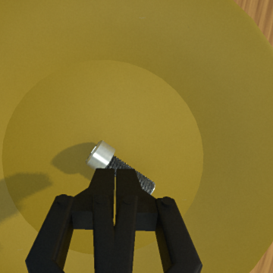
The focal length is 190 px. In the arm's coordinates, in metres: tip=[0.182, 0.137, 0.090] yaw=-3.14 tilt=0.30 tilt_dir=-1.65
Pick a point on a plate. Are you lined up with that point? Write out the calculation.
Plate: pixel (78, 87)
Spot straight below the gripper: (114, 164)
Offset right in the image ≈ -0.025 m
Offset up in the image ≈ 0.048 m
Image right, in the arm's axes = (cos(yaw), sin(yaw)) = (cos(-3.14), sin(-3.14)) = (-1.000, -0.002)
Image up, in the arm's axes = (-sin(yaw), cos(yaw)) = (0.002, -1.000)
Move = offset right × image right + offset up × image up = -0.025 × (-1.000, -0.002) + 0.048 × (0.002, -1.000) = (0.025, -0.048) m
Target = tip + move = (0.182, 0.137) + (0.025, -0.048) = (0.207, 0.089) m
Distance to move = √(0.025² + (-0.048)²) = 0.054 m
Lined up (within 0.02 m)? 0.054 ≥ 0.02, so no
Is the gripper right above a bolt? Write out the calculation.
Bolt: pixel (105, 158)
Spot straight below the gripper: (114, 164)
Offset right in the image ≈ -0.005 m
Offset up in the image ≈ 0.005 m
Image right, in the arm's axes = (cos(yaw), sin(yaw)) = (cos(-3.14), sin(-3.14)) = (-1.000, -0.002)
Image up, in the arm's axes = (-sin(yaw), cos(yaw)) = (0.002, -1.000)
Move = offset right × image right + offset up × image up = -0.005 × (-1.000, -0.002) + 0.005 × (0.002, -1.000) = (0.005, -0.005) m
Target = tip + move = (0.182, 0.137) + (0.005, -0.005) = (0.187, 0.132) m
Distance to move = √(0.005² + (-0.005)²) = 0.007 m
Lined up (within 0.02 m)? 0.007 < 0.02, so yes
